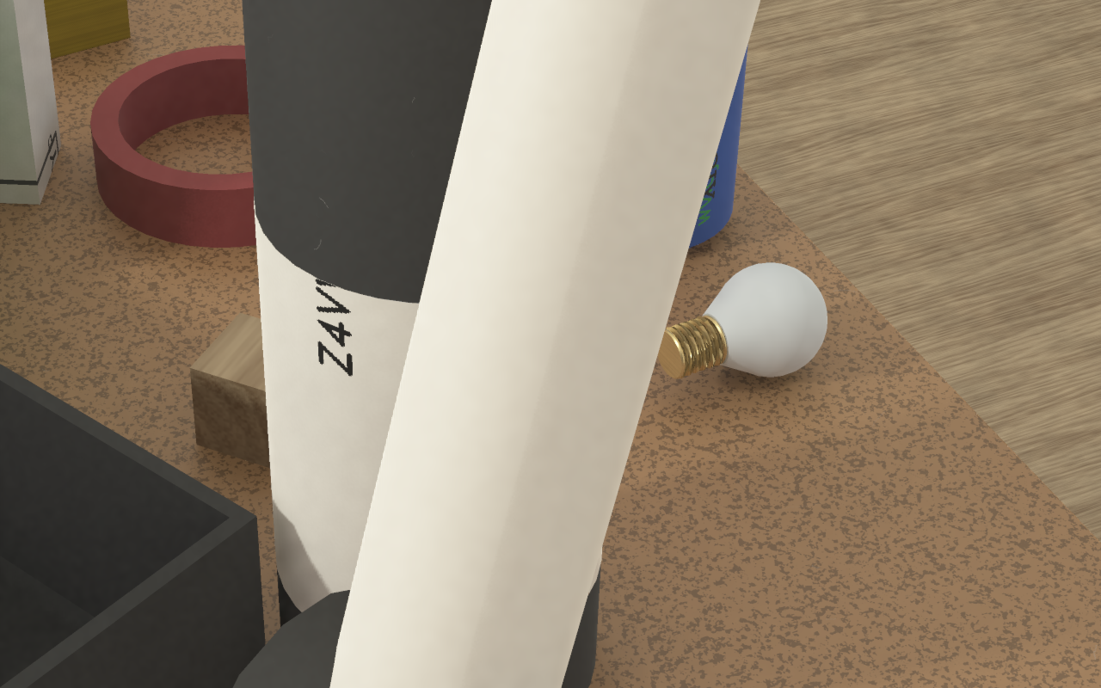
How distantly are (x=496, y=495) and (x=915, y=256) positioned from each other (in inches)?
66.80

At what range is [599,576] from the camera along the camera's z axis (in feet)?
2.056

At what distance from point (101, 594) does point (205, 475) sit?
72 millimetres

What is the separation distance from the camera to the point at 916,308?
2021mm

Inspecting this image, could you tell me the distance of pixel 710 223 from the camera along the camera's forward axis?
0.800m

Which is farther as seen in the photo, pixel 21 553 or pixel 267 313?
pixel 21 553

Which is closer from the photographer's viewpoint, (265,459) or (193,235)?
(265,459)

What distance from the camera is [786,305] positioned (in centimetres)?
73.1

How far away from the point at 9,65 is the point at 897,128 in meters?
1.558

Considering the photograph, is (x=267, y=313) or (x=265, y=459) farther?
(x=265, y=459)

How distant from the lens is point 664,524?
0.697m

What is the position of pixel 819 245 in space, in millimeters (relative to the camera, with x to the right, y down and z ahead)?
(242, -89, 2091)

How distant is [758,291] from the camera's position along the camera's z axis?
2.404 ft

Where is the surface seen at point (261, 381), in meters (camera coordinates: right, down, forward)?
(-0.087, 0.011, 0.697)

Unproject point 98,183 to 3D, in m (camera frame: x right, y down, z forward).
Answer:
(-0.160, -0.057, 0.823)

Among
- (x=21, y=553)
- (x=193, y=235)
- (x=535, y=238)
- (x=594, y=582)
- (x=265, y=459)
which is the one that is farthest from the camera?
(x=193, y=235)

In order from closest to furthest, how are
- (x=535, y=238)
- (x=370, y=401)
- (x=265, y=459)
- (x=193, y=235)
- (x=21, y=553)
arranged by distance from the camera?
(x=535, y=238) → (x=370, y=401) → (x=21, y=553) → (x=265, y=459) → (x=193, y=235)

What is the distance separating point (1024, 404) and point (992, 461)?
1.223 metres

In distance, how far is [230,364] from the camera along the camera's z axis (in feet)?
2.307

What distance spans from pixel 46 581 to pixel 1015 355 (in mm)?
1416

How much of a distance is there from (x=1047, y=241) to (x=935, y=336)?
0.189 metres

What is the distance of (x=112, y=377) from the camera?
745 millimetres

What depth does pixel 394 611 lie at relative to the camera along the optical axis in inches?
17.25
